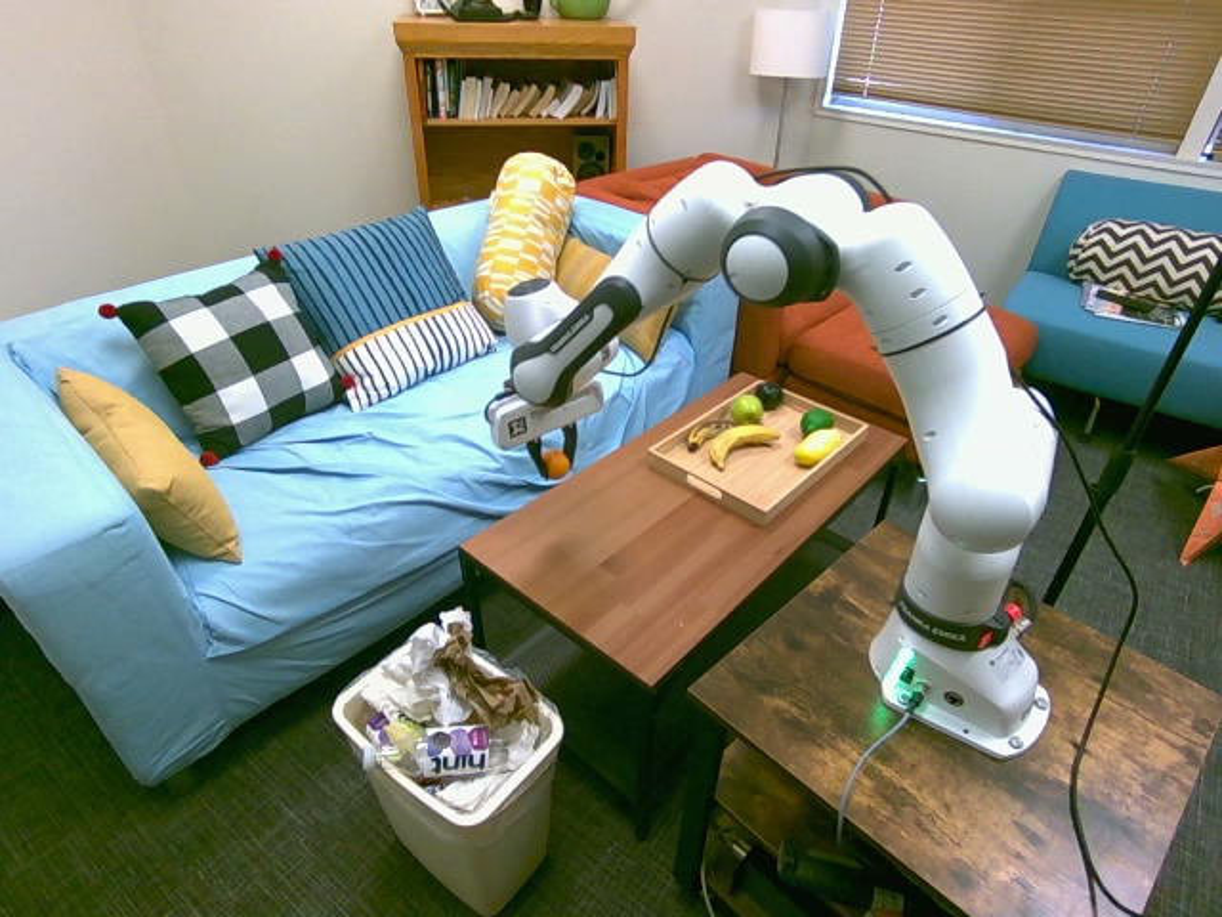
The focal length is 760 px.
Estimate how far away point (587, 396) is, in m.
1.256
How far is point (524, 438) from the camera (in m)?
1.228
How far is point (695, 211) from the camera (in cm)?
85.1
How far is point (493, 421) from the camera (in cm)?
119.6
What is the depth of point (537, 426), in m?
1.231
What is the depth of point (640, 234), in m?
0.916
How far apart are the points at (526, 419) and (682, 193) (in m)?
0.475
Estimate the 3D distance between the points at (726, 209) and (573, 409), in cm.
50.0
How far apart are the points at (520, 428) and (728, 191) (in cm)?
53.2
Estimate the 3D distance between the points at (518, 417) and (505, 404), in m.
0.031
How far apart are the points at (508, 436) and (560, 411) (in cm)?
9.6
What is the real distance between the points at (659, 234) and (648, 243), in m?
0.017
